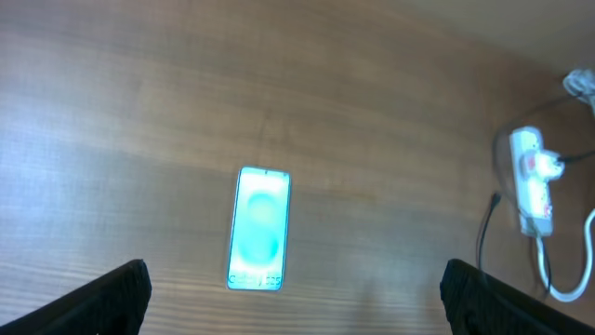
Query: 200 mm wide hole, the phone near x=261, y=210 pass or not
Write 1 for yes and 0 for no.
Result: 1
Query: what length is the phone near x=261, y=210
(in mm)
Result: 153 mm
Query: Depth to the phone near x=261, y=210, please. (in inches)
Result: 15.5 in
